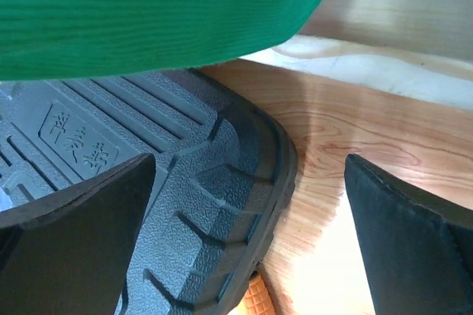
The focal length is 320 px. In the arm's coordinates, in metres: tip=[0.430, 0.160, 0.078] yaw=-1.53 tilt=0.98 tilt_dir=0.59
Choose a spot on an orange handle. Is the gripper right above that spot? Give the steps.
Orange handle: at (256, 307)
Spot straight below the gripper: (250, 161)
Offset right in the picture ≈ -0.032 m
Offset up in the picture ≈ -0.111 m
Picture right, in the arm's axes = (cos(yaw), sin(yaw)) = (cos(-1.53), sin(-1.53)) = (0.041, -0.999)
Picture up, in the arm's axes = (-sin(yaw), cos(yaw)) = (0.999, 0.041)
Move = offset right · picture right + offset up · picture up = -0.032 · (0.041, -0.999) + (-0.111) · (0.999, 0.041) = (-0.112, 0.027) m
Goal = tip + move = (0.430, 0.160) + (-0.112, 0.027) = (0.318, 0.187) m
Length of the move = √((-0.112)² + 0.027²) = 0.115 m
Lined up (within 0.02 m)? 0.115 ≥ 0.02, so no
